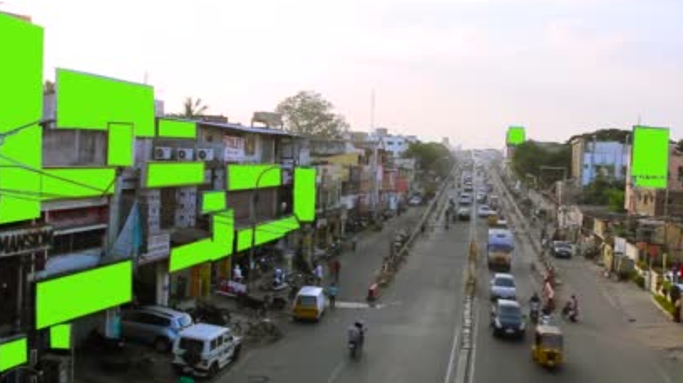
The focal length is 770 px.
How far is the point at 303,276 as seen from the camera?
42.5 meters

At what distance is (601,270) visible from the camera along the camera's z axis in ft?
172

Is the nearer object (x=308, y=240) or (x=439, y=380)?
(x=439, y=380)

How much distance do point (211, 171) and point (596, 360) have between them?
19.7m

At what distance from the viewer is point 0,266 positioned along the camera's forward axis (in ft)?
63.0

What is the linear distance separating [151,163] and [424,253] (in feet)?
104

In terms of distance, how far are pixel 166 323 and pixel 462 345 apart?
10.6 m

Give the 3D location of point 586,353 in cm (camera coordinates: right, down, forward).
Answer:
(908, 601, 2826)

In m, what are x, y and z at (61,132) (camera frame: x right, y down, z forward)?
(-8.71, -1.83, 24.54)

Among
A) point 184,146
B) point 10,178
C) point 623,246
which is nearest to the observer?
point 10,178

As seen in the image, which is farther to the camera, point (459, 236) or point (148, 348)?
point (459, 236)

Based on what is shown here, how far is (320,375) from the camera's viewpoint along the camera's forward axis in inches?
946

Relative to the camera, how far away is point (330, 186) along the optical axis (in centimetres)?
6056

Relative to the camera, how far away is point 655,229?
53063 millimetres

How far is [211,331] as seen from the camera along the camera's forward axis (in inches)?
950

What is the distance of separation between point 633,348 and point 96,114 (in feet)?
70.7

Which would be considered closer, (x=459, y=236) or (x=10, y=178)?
(x=10, y=178)

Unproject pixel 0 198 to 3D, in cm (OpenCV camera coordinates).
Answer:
(-813, 16, 1894)

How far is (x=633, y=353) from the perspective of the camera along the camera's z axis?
2869 centimetres

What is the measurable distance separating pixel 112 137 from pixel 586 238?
4735 cm

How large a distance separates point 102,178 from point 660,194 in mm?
54829

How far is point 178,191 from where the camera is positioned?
1312 inches

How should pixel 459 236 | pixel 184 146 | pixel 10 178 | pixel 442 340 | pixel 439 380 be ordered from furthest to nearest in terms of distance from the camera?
1. pixel 459 236
2. pixel 184 146
3. pixel 442 340
4. pixel 439 380
5. pixel 10 178
